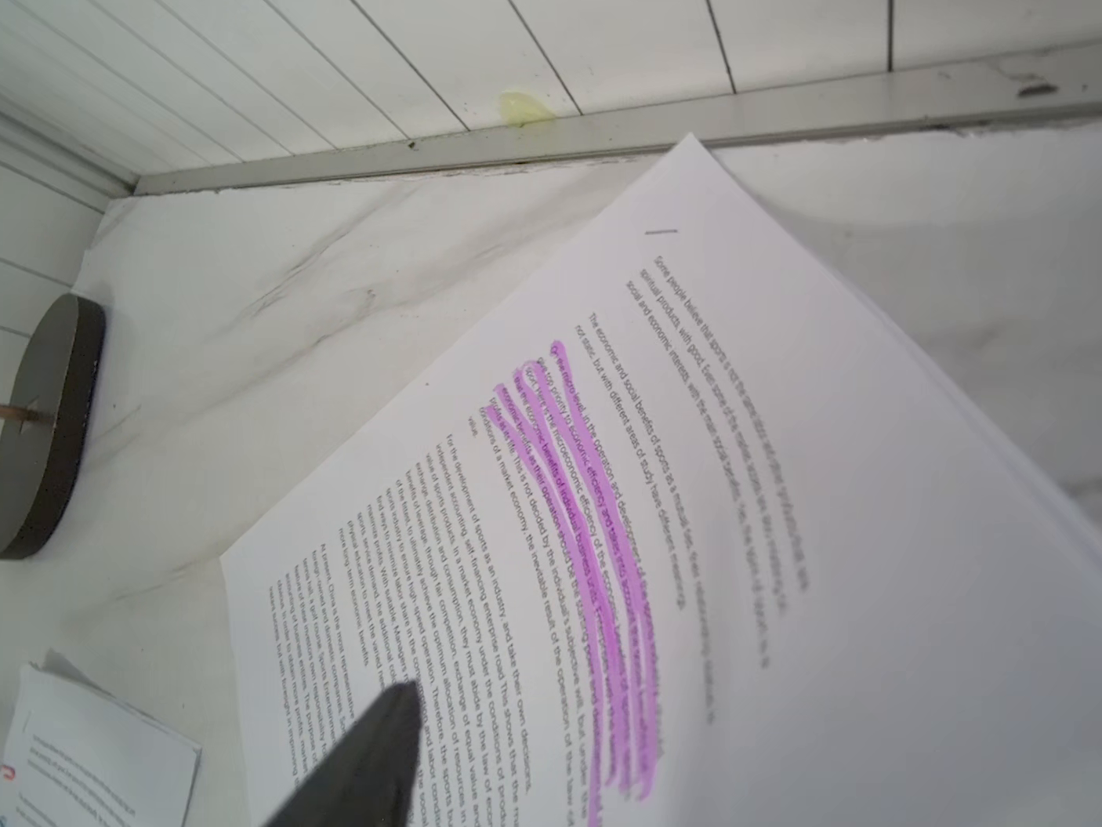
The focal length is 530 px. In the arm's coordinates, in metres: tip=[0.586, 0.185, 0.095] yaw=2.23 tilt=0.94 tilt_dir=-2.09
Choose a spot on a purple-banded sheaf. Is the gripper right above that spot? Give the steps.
Purple-banded sheaf: pixel (586, 514)
Spot straight below the gripper: (696, 687)
Offset right in the image ≈ -0.035 m
Offset up in the image ≈ 0.049 m
Image right, in the arm's axes = (cos(yaw), sin(yaw)) = (cos(2.23), sin(2.23)) = (-0.612, 0.790)
Image up, in the arm's axes = (-sin(yaw), cos(yaw)) = (-0.790, -0.612)
Move = offset right × image right + offset up × image up = -0.035 × (-0.612, 0.790) + 0.049 × (-0.790, -0.612) = (-0.017, -0.058) m
Goal = tip + move = (0.586, 0.185) + (-0.017, -0.058) = (0.569, 0.127) m
Distance to move = √((-0.017)² + (-0.058)²) = 0.060 m
Lined up (within 0.02 m)? 0.060 ≥ 0.02, so no
